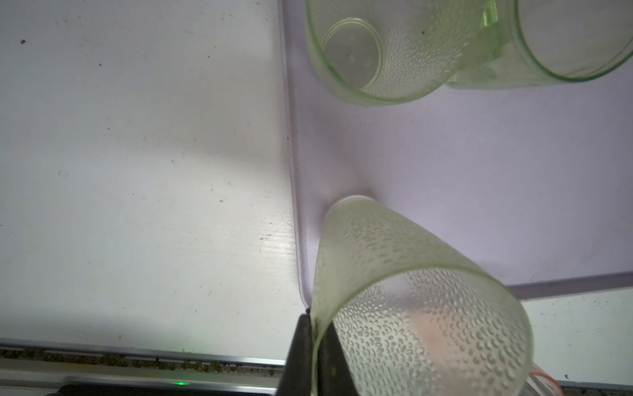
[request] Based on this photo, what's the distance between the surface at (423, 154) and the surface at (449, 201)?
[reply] 46 millimeters
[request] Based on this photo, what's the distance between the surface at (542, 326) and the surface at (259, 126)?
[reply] 337 millimeters
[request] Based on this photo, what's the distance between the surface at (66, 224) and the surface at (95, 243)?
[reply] 23 millimeters
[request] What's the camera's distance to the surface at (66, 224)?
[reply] 176 millimeters
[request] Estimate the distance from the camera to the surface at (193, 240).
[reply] 188 millimeters
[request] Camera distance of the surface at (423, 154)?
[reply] 184 millimeters
